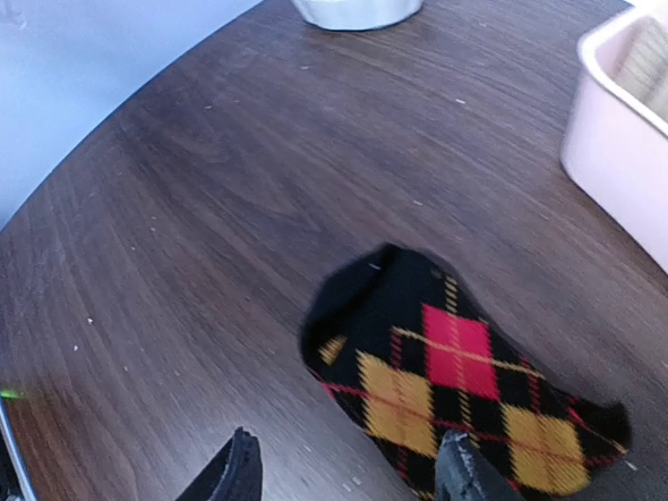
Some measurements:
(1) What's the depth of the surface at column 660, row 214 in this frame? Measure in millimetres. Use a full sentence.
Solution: From the viewpoint of this photo, the surface at column 660, row 214 is 142 millimetres away.
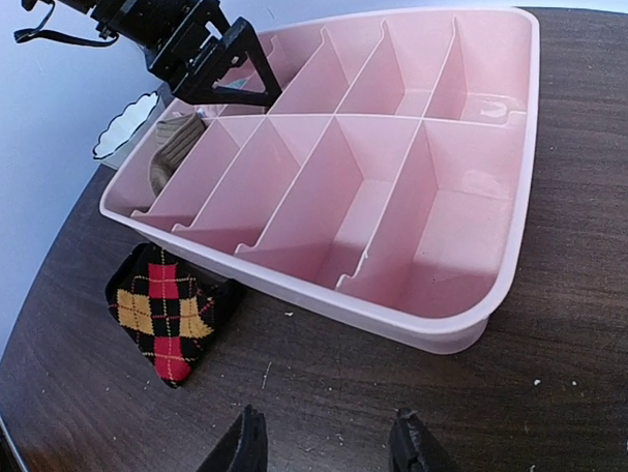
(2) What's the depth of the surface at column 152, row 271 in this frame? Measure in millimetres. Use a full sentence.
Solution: From the viewpoint of this photo, the surface at column 152, row 271 is 294 millimetres away.
